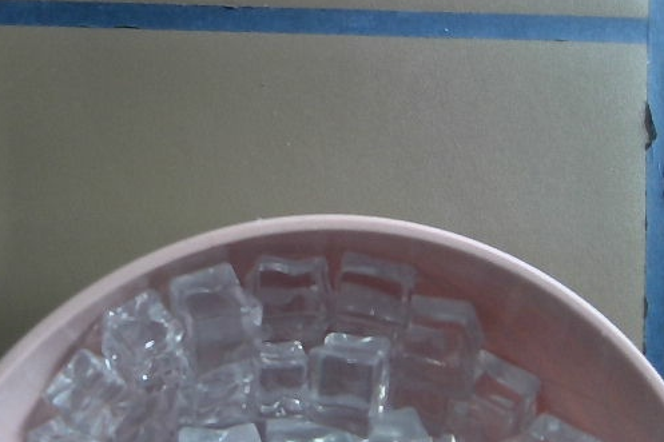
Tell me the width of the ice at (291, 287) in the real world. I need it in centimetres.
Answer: approx. 2.2 centimeters
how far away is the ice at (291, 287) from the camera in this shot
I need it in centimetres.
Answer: approx. 19.2 centimeters
